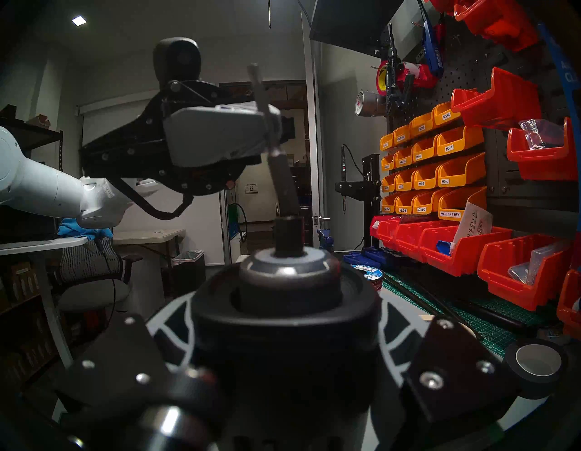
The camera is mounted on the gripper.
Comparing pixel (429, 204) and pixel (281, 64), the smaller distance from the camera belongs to pixel (429, 204).
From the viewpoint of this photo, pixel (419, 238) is 48.9 cm away.
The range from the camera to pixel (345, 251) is 82.7 cm.
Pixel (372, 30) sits 74.9 cm from the camera.
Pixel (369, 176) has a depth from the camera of 76.5 cm.
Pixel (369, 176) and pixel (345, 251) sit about 28.9 cm from each other.
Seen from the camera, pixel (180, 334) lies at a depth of 7.6 cm.
